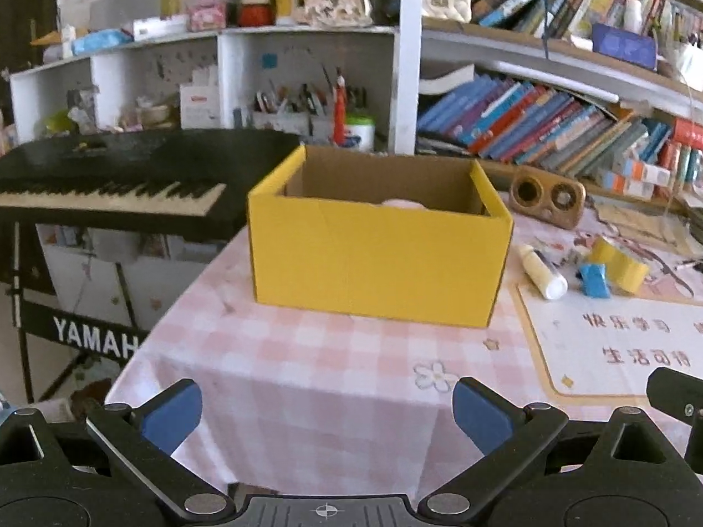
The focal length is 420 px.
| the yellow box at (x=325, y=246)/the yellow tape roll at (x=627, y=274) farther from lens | the yellow tape roll |
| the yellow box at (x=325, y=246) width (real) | 230 millimetres |
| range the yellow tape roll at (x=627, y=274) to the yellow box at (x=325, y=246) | 381 millimetres |
